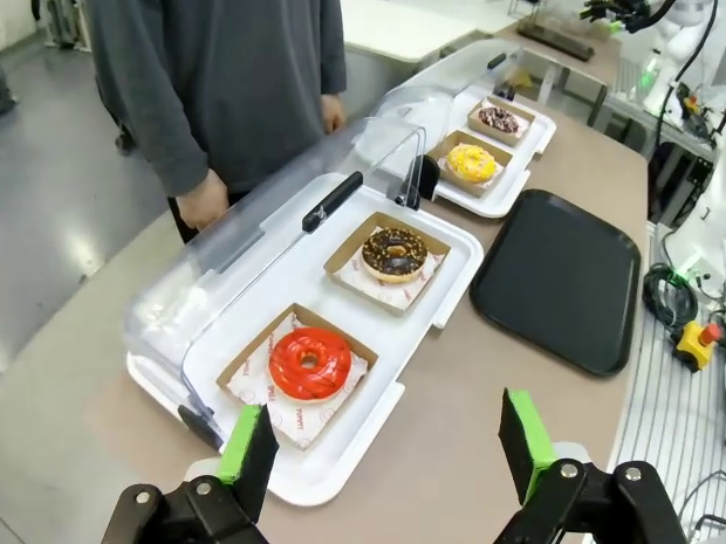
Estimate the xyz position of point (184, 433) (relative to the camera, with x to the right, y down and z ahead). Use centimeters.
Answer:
(-20.7, 18.6, 43.8)

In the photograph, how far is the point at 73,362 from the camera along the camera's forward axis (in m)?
1.354

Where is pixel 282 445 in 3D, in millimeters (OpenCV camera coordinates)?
(-89, 191, 437)

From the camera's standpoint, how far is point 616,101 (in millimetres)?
1542

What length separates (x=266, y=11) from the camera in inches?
22.20

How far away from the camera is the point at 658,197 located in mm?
1904

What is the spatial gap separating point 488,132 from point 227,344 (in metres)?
0.687

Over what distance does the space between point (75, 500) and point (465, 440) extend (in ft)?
4.427

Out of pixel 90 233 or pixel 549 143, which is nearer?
pixel 549 143

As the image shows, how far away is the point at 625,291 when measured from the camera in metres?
0.630

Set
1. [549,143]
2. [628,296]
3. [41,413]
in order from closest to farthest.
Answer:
[628,296], [549,143], [41,413]

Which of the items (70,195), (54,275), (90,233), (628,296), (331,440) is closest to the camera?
(331,440)

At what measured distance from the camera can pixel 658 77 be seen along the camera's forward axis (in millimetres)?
1416

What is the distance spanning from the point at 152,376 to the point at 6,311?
161.3 cm

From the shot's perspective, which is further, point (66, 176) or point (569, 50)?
point (66, 176)

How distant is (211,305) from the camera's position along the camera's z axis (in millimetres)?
337

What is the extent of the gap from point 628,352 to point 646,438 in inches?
8.68

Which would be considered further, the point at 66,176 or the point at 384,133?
the point at 66,176

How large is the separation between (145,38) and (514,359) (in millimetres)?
677

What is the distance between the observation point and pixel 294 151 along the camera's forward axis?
2.590 ft

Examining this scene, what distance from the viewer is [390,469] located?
432 millimetres

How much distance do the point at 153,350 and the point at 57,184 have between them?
2.262 meters

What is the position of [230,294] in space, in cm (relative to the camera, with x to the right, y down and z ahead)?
(-11.1, 1.8, 34.2)
